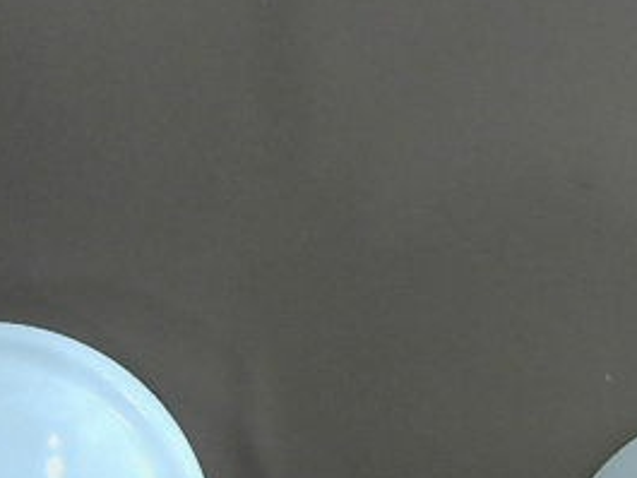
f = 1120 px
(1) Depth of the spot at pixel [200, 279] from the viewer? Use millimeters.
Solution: 271mm
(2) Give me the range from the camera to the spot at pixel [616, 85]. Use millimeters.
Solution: 256mm
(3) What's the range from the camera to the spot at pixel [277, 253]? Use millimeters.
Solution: 268mm
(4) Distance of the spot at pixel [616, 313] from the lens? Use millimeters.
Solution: 257mm
